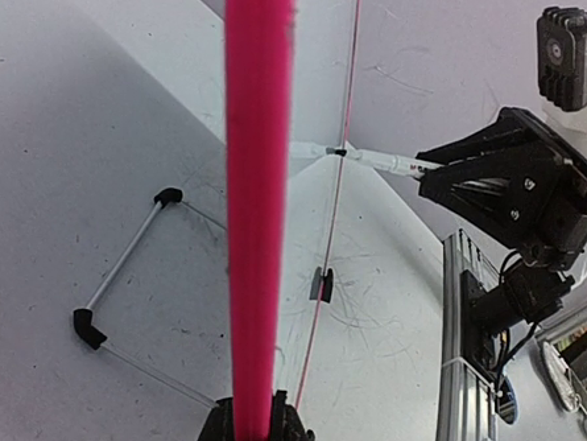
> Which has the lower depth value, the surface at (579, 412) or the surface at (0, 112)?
surface at (0, 112)
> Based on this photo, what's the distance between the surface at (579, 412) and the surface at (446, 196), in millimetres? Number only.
856
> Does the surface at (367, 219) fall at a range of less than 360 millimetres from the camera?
nope
